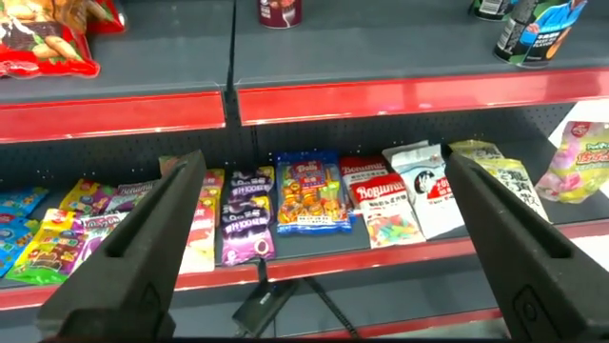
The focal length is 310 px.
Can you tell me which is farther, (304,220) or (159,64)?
(304,220)

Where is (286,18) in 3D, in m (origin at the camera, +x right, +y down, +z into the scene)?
(-0.022, -0.232, 0.444)

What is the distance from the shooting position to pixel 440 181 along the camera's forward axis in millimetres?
730

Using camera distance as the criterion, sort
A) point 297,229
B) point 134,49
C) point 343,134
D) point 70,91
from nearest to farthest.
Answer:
point 70,91, point 134,49, point 297,229, point 343,134

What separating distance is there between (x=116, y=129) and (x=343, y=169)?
0.55m

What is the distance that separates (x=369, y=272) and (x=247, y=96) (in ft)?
2.72

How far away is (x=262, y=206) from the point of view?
710mm

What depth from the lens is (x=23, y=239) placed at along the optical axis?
69.2cm

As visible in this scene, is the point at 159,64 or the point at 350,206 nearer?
the point at 159,64

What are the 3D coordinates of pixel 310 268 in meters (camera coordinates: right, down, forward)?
(0.018, 0.187, 0.651)

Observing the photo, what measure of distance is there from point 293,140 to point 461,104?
0.47 meters

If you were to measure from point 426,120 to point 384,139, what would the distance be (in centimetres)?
11.7

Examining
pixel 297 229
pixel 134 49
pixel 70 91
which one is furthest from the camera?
pixel 297 229

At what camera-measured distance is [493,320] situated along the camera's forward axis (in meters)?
1.01

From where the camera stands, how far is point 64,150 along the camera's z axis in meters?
0.76

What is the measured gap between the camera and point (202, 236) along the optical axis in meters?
0.66

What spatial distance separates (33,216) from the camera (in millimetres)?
747

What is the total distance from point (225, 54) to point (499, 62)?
1.114 feet

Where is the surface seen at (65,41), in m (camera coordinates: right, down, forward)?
(-0.272, -0.159, 0.354)

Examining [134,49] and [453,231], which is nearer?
[134,49]

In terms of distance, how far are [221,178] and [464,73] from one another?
57.8 cm

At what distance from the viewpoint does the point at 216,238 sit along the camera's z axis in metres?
0.67

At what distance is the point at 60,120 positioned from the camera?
34.0 cm
